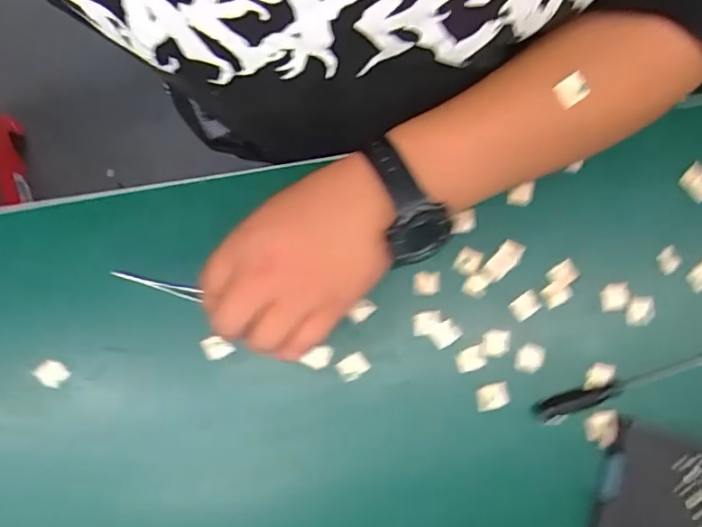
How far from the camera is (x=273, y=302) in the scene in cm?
33.2

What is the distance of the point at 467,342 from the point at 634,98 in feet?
0.63

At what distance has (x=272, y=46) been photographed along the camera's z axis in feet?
1.03

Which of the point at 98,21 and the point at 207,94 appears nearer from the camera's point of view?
the point at 98,21

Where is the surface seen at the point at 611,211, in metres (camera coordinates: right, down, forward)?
(0.222, -0.044, 0.473)

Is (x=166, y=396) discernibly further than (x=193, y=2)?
Yes

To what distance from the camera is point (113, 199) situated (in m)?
0.41

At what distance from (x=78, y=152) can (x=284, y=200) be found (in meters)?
0.81

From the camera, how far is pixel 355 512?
0.40 m

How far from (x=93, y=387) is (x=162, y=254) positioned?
0.11 m

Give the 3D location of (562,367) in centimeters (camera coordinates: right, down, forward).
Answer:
(15.2, 7.5, 39.9)

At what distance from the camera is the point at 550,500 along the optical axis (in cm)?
37.5

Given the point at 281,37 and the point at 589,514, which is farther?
the point at 589,514

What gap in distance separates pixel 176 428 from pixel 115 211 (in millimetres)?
165

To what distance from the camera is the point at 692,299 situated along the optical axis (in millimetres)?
409

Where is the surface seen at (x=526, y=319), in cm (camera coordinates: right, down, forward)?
(12.8, 4.1, 40.5)

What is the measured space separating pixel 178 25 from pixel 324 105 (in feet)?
0.36

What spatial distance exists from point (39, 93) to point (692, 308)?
1.03 m

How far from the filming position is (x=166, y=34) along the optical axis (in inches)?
12.27

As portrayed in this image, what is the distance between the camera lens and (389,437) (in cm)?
40.2

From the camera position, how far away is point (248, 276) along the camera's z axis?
1.093 feet

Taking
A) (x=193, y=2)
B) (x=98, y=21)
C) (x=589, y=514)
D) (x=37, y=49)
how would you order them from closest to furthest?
(x=193, y=2) < (x=98, y=21) < (x=589, y=514) < (x=37, y=49)

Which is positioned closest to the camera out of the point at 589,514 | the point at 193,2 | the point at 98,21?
the point at 193,2
